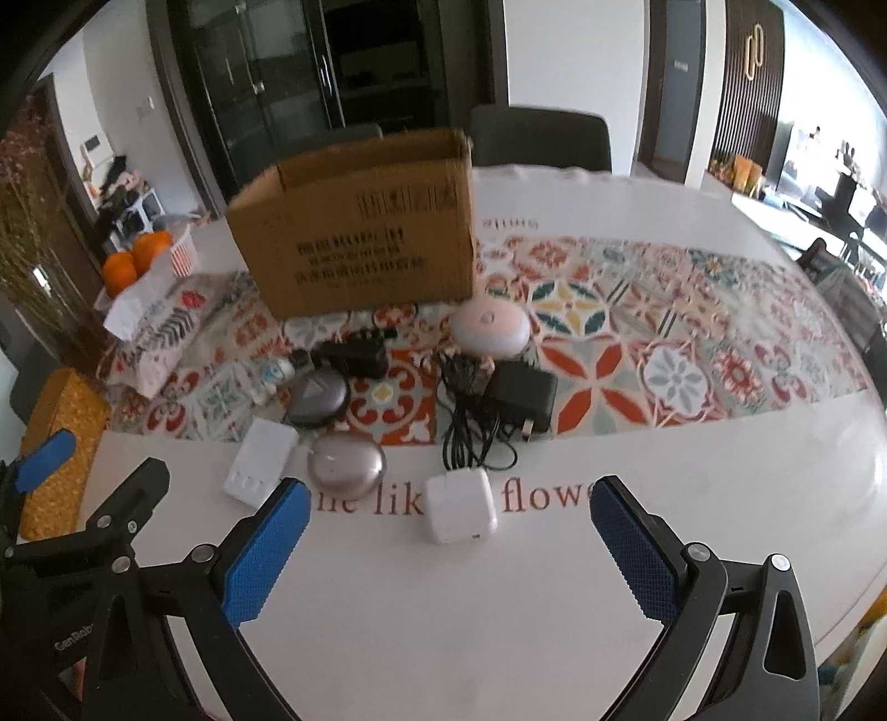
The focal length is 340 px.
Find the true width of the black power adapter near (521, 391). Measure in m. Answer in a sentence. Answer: From the image, the width of the black power adapter near (521, 391) is estimated at 0.053 meters.
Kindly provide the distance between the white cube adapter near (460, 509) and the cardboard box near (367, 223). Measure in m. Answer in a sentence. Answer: The Euclidean distance from the white cube adapter near (460, 509) to the cardboard box near (367, 223) measures 0.239 meters.
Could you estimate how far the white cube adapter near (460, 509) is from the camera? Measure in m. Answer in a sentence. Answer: The distance from the camera to the white cube adapter near (460, 509) is 0.203 meters.
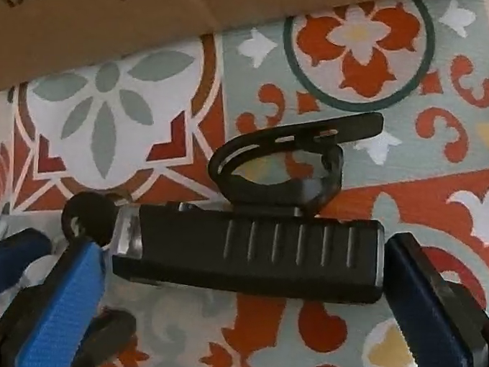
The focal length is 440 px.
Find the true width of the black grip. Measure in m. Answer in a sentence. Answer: From the image, the width of the black grip is estimated at 0.020 meters.
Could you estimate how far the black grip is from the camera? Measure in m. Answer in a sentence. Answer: The distance from the camera to the black grip is 0.104 meters.
